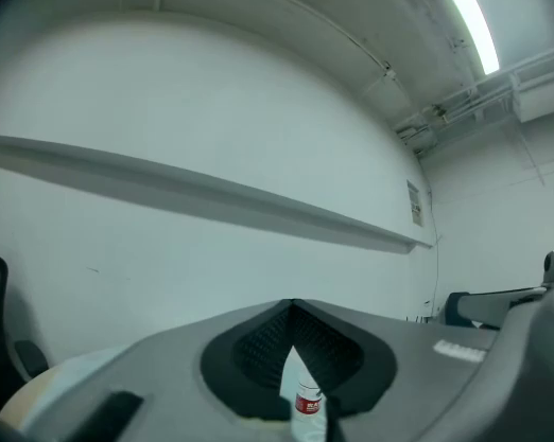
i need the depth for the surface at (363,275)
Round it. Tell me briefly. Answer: From where the picture was taken, the surface at (363,275) is about 116 centimeters away.
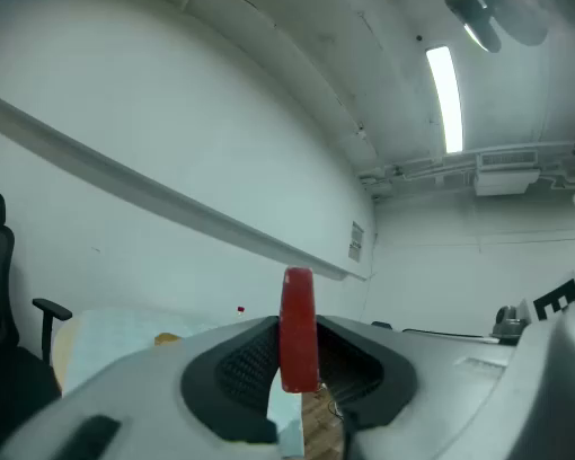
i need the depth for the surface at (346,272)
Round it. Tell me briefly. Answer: From where the picture was taken, the surface at (346,272) is about 231 centimeters away.
